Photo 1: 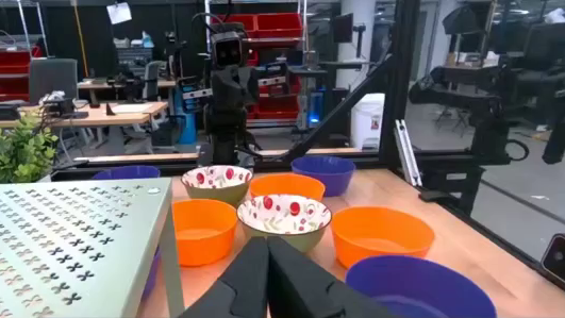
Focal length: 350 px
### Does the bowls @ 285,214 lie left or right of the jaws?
right

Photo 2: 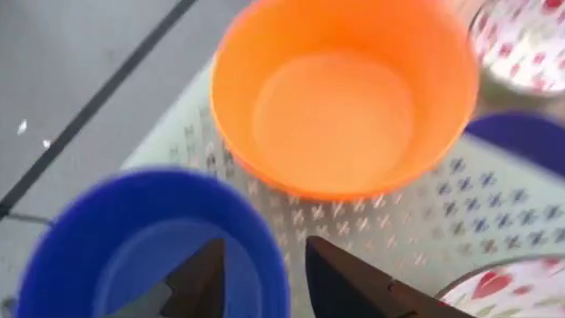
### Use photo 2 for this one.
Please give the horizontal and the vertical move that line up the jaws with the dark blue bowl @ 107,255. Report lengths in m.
0.079 m left / 0.037 m down

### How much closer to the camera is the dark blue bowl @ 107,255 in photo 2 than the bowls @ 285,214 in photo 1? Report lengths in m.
0.300 m

